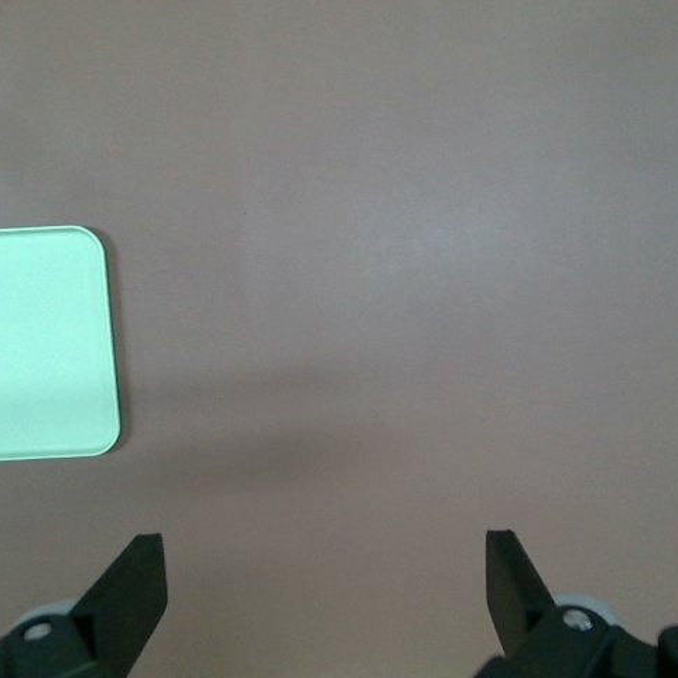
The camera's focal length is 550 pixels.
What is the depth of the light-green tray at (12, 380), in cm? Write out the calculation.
True size ≈ 26.7 cm
Opposite edges: (2, 230), (14, 460)
Size in pixels = √((14 - 2)² + (460 - 230)²) = 230 px
Distance from the camera = focal length × true size / size in pixels = 550 × 26.7 / 230 = 63.8 cm
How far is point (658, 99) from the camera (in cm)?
61.7
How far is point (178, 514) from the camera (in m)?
0.651
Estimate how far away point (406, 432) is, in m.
0.646
